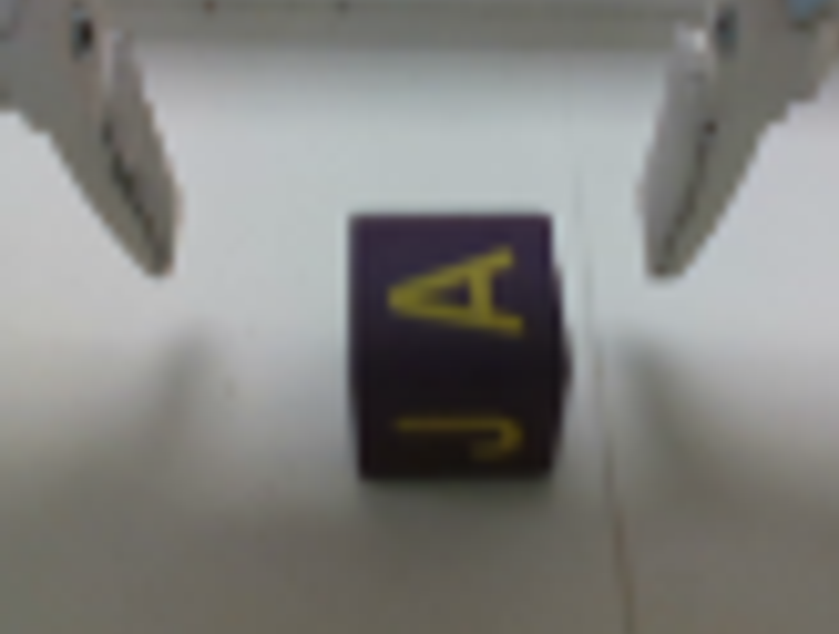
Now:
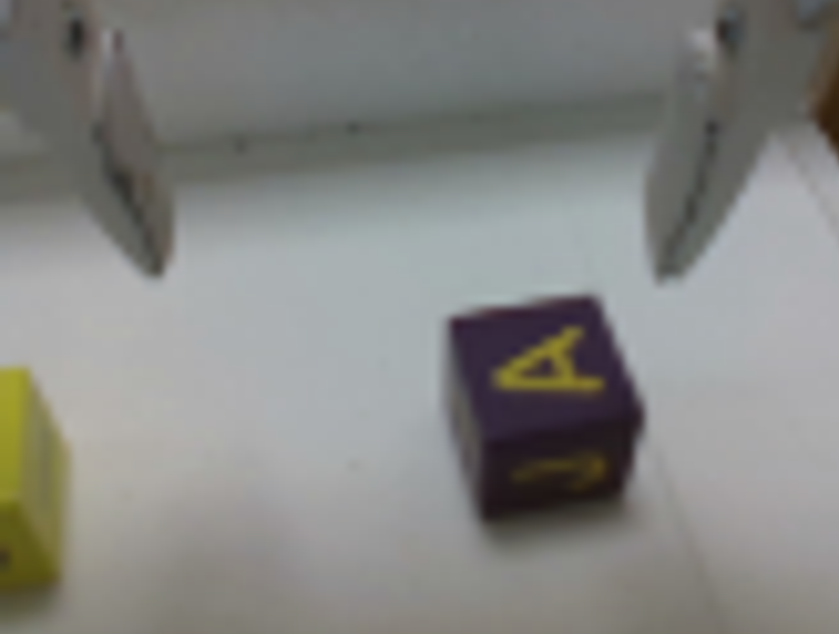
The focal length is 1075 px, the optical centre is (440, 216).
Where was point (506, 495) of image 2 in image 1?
[392, 452]
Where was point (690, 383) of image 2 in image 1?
[671, 349]
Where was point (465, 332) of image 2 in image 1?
[369, 236]
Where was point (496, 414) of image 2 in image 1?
[379, 343]
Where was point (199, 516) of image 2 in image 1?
[22, 419]
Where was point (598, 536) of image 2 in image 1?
[507, 521]
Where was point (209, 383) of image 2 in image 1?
[81, 264]
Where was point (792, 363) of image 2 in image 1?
[810, 343]
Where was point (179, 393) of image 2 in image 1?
[41, 271]
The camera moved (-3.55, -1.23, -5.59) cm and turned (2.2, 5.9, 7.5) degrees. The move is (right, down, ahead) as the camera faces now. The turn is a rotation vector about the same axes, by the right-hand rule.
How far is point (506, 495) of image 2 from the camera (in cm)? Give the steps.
In image 1: (392, 452)
Lens distortion: small
Without the rotation = (392, 452) rotated by (-2.2, -5.9, -7.5) degrees = (314, 509)
Parallax in x = 314 - 506 = -192 px
Pixels from centre = 314 - 440 = -126 px
Depth = (focal length * move right - pixels from centre * move ahead) / parallax = (1075 * (-3.55) - (-126) * (-5.59)) / (-192) = (-3816.25 - 704.34) / (-192) = -4520.59 / (-192) = 23.5 cm
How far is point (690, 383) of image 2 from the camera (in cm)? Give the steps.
In image 1: (671, 349)
Lens distortion: small
Without the rotation = (671, 349) rotated by (-2.2, -5.9, -7.5) degrees = (576, 365)
Parallax in x = 576 - 690 = -114 px
Pixels from centre = 576 - 440 = 136 px
Depth = (focal length * move right - pixels from centre * move ahead) / parallax = (1075 * (-3.55) - 136 * (-5.59)) / (-114) = (-3816.25 - (-760.24)) / (-114) = -3056.01 / (-114) = 26.8 cm
